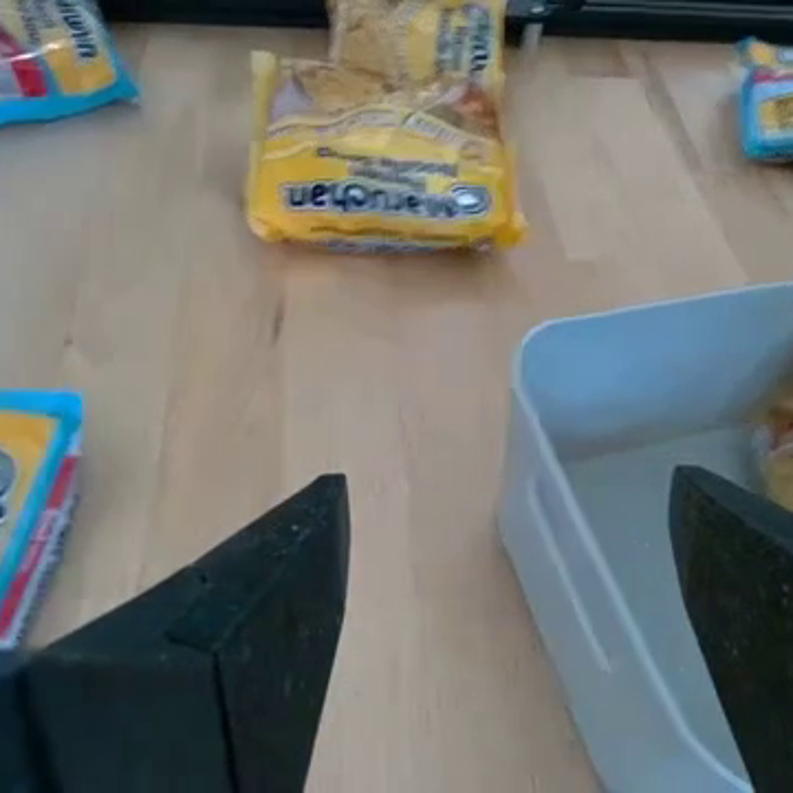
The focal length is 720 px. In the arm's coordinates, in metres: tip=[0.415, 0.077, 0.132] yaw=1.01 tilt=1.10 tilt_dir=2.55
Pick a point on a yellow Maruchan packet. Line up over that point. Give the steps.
Yellow Maruchan packet: pixel (377, 157)
Spot straight below the gripper: (439, 774)
Gap right in the image: about -0.033 m
Gap up in the image: about 0.254 m
Image right, in the arm's axes = (cos(yaw), sin(yaw)) = (cos(1.01), sin(1.01)) = (0.532, 0.847)
Image up, in the arm's axes = (-sin(yaw), cos(yaw)) = (-0.847, 0.532)
Move = gap right * image right + gap up * image up = -0.033 * (0.532, 0.847) + 0.254 * (-0.847, 0.532) = (-0.233, 0.107) m
New position = tip + move = (0.415, 0.077) + (-0.233, 0.107) = (0.182, 0.184) m
Distance to move = sqrt((-0.233)^2 + 0.107^2) = 0.256 m
Lined up before the move (within 0.02 m)? 0.256 >= 0.02, so no
